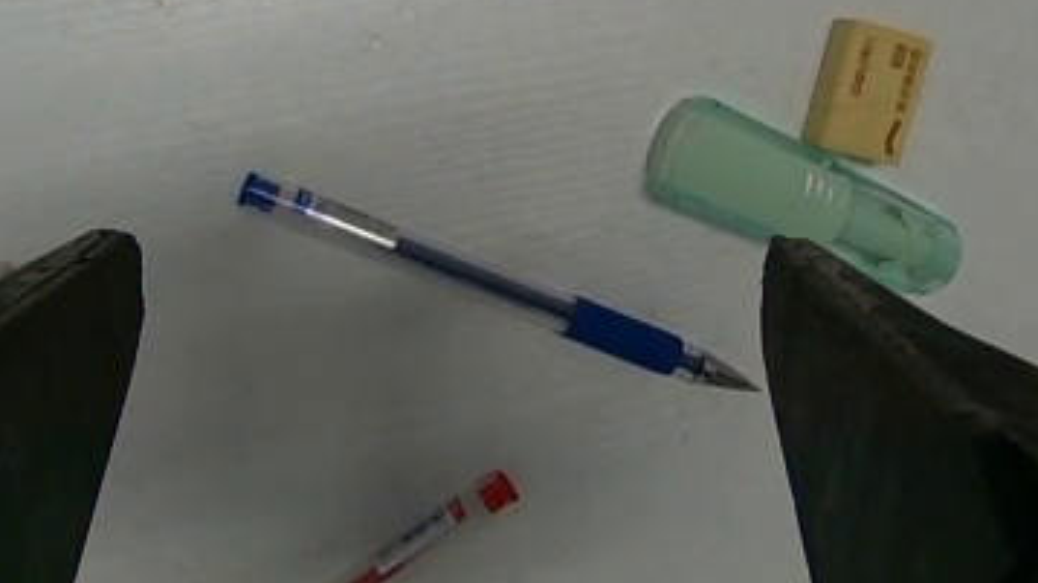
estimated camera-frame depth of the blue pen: 277 mm
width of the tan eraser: 25 mm
